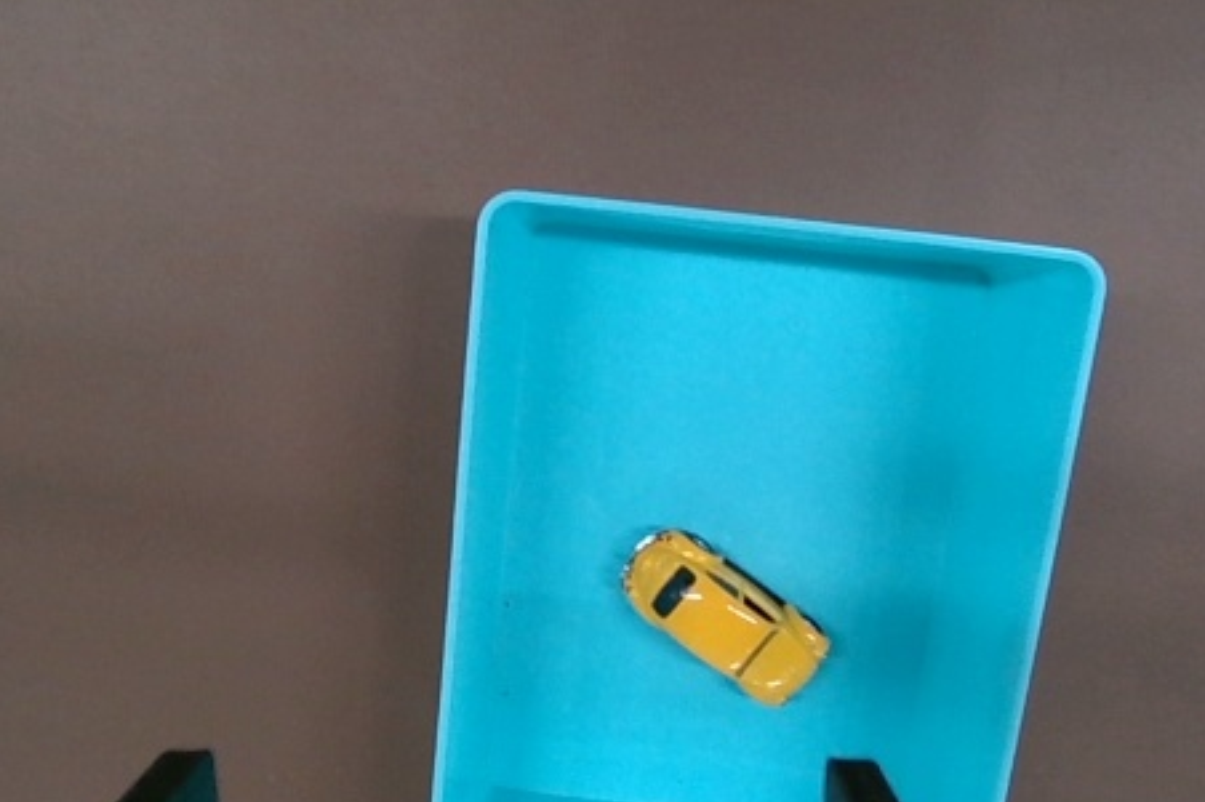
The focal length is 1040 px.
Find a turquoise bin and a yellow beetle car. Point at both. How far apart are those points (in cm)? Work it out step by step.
Turquoise bin: pixel (873, 416), depth ≈ 50.8 cm
Yellow beetle car: pixel (726, 619), depth ≈ 49.3 cm
Offset across the image ≈ 12.2 cm
Depth offset = 50.8 - 49.3 = 1.5 cm
Total distance = sqrt(offset across the image^2 + depth offset^2) = sqrt(12.2^2 + 1.5^2) = 12.3 cm
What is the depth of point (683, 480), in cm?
51.7
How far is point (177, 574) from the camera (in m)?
0.534
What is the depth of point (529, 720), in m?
0.540
